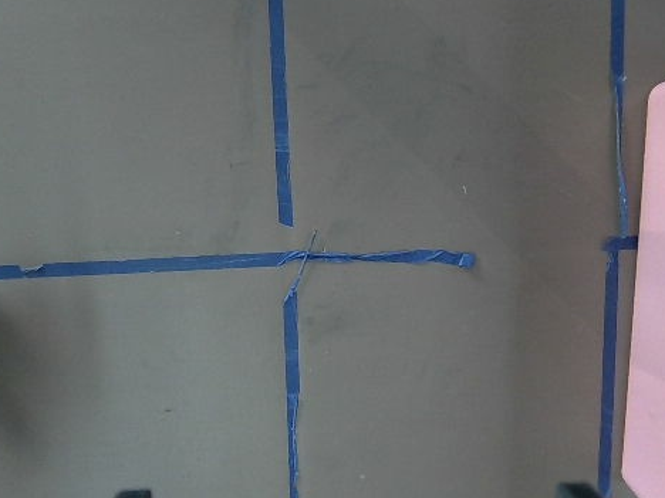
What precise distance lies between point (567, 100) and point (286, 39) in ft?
0.658

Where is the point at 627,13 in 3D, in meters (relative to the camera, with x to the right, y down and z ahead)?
(0.203, -0.163, 0.468)

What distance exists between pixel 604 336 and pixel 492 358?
8.5 cm

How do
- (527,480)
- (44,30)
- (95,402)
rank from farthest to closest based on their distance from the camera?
(527,480)
(95,402)
(44,30)

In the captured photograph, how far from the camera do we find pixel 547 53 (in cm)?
46.7

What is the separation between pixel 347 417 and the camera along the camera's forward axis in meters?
0.488

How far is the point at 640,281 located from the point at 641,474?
5.46 inches

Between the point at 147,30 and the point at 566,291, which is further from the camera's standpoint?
the point at 566,291

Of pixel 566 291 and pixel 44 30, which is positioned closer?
pixel 44 30

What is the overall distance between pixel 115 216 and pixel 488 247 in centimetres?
26.5

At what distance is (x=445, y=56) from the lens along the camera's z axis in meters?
0.461

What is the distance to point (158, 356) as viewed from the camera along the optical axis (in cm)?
47.0

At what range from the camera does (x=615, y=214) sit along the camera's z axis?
1.595ft

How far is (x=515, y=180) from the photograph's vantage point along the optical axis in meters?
0.476

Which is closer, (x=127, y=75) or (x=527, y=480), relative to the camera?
(x=127, y=75)

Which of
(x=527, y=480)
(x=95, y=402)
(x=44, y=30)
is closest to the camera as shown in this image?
(x=44, y=30)

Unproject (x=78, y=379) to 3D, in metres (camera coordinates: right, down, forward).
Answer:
(-0.184, 0.095, 0.468)

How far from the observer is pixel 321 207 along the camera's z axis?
467 millimetres

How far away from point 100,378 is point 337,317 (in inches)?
7.00

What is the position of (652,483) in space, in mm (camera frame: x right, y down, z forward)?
(221, 162, 463)

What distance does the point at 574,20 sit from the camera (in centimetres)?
46.6

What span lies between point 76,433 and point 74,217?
0.159 metres

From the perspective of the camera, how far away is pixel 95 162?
45.0cm
